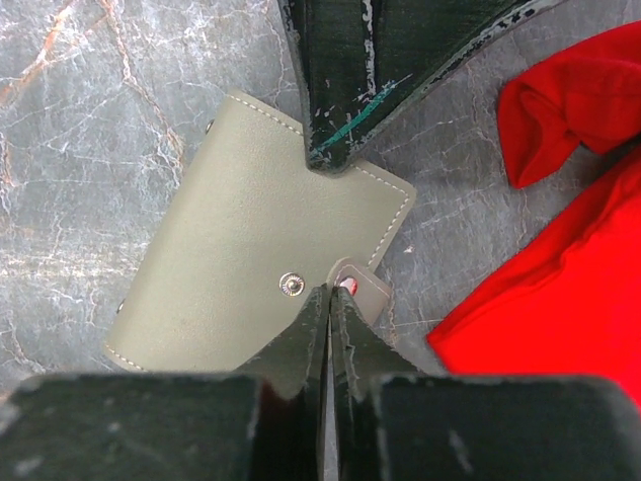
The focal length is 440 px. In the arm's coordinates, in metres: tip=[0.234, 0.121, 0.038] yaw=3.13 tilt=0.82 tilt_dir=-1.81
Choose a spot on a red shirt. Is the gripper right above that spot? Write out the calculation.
Red shirt: pixel (621, 303)
Where the gripper would land: (312, 278)
Gap right in the image ≈ 0.146 m
Gap up in the image ≈ -0.016 m
Image right, in the arm's axes = (cos(yaw), sin(yaw)) = (cos(3.13), sin(3.13)) = (-1.000, 0.012)
Image up, in the arm's axes = (-sin(yaw), cos(yaw)) = (-0.012, -1.000)
Move = gap right · image right + gap up · image up = 0.146 · (-1.000, 0.012) + (-0.016) · (-0.012, -1.000) = (-0.146, 0.018) m
Goal = tip + move = (0.234, 0.121) + (-0.146, 0.018) = (0.088, 0.139) m
Length of the move = √((-0.146)² + 0.018²) = 0.147 m
Lined up (within 0.02 m)? 0.147 ≥ 0.02, so no
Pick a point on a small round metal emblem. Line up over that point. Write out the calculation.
Small round metal emblem: pixel (290, 281)
Where the gripper would land: (312, 278)
Gap right in the image ≈ -0.012 m
Gap up in the image ≈ 0.004 m
Image right, in the arm's axes = (cos(yaw), sin(yaw)) = (cos(3.13), sin(3.13)) = (-1.000, 0.012)
Image up, in the arm's axes = (-sin(yaw), cos(yaw)) = (-0.012, -1.000)
Move = gap right · image right + gap up · image up = -0.012 · (-1.000, 0.012) + 0.004 · (-0.012, -1.000) = (0.012, -0.004) m
Goal = tip + move = (0.234, 0.121) + (0.012, -0.004) = (0.246, 0.117) m
Length of the move = √(0.012² + (-0.004)²) = 0.013 m
Lined up already (within 0.02 m)? 0.013 < 0.02, so yes
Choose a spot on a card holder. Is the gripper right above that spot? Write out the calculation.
Card holder: pixel (265, 220)
Where the gripper would land: (312, 278)
Gap right in the image ≈ -0.020 m
Gap up in the image ≈ 0.026 m
Image right, in the arm's axes = (cos(yaw), sin(yaw)) = (cos(3.13), sin(3.13)) = (-1.000, 0.012)
Image up, in the arm's axes = (-sin(yaw), cos(yaw)) = (-0.012, -1.000)
Move = gap right · image right + gap up · image up = -0.020 · (-1.000, 0.012) + 0.026 · (-0.012, -1.000) = (0.020, -0.026) m
Goal = tip + move = (0.234, 0.121) + (0.020, -0.026) = (0.254, 0.095) m
Length of the move = √(0.020² + (-0.026)²) = 0.033 m
Lined up (within 0.02 m)? 0.033 ≥ 0.02, so no
